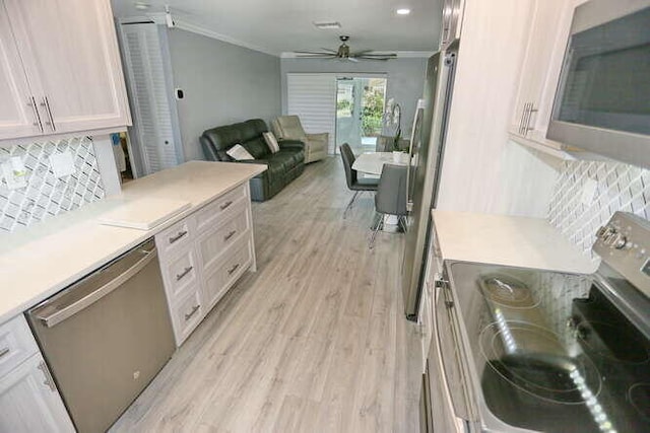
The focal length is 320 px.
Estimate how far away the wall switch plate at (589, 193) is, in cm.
136.5
